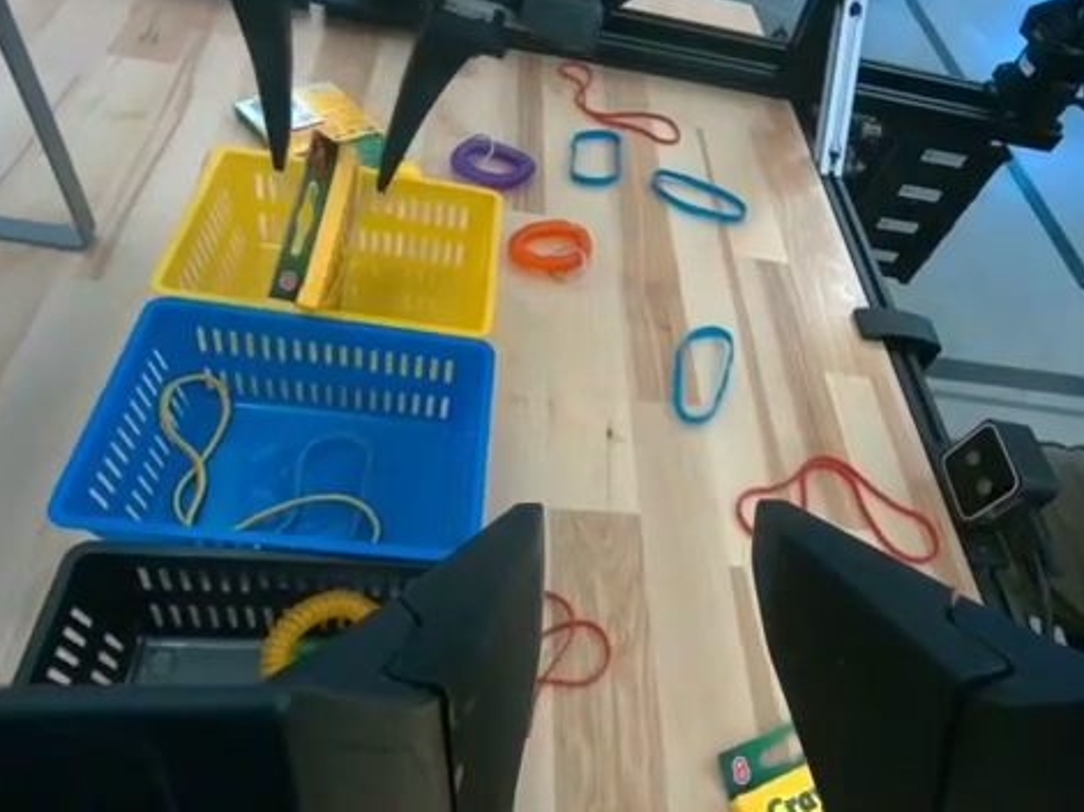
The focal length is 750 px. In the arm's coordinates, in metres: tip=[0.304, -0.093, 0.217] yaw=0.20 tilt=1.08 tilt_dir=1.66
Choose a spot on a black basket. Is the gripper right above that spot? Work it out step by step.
Black basket: at (123, 617)
Spot straight below the gripper: below the image
Offset right in the image ≈ -0.149 m
Offset up in the image ≈ 0.066 m
Image right, in the arm's axes = (cos(yaw), sin(yaw)) = (cos(0.20), sin(0.20)) = (0.980, 0.199)
Image up, in the arm's axes = (-sin(yaw), cos(yaw)) = (-0.199, 0.980)
Move = offset right · image right + offset up · image up = -0.149 · (0.980, 0.199) + 0.066 · (-0.199, 0.980) = (-0.159, 0.035) m
New position = tip + move = (0.304, -0.093) + (-0.159, 0.035) = (0.145, -0.058) m
Length of the move = √((-0.159)² + 0.035²) = 0.163 m
Lined up (within 0.02 m)? 0.163 ≥ 0.02, so no
